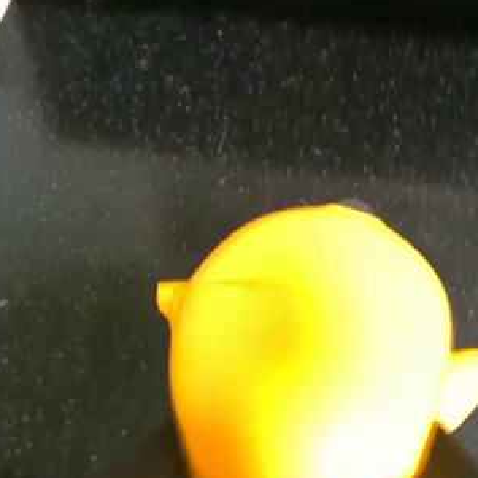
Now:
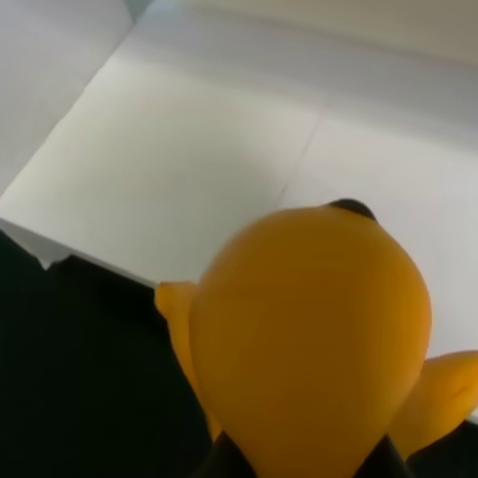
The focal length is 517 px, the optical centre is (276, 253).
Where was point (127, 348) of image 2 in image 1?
[107, 111]
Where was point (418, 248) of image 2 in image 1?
out of view
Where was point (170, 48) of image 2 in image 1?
out of view
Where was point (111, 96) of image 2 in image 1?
out of view
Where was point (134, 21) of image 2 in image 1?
out of view
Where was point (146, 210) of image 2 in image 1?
out of view
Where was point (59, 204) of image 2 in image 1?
out of view
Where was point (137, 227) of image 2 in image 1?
out of view
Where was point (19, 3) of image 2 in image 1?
out of view
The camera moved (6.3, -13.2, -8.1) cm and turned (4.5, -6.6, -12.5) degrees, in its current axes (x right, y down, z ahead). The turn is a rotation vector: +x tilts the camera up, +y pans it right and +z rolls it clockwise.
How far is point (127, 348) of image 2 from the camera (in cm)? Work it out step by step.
In image 1: (107, 111)
Lens distortion: small
Without the rotation = (107, 111) rotated by (-4.5, 6.6, 12.5) degrees = (201, 132)
Disparity in y = 132 - 348 = -216 px
Pixels from centre = 132 - 253 = -121 px
Depth = (focal length * move down - pixels from centre * move ahead) / disparity = (517 * (-13.2) - (-121) * (-8.1)) / (-216) = (-6824.4 - 980.1) / (-216) = -7804.5 / (-216) = 36.1 cm
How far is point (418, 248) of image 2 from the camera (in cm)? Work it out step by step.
In image 1: out of view, so can't triangulate
Depth by eye ~ 26.2 cm
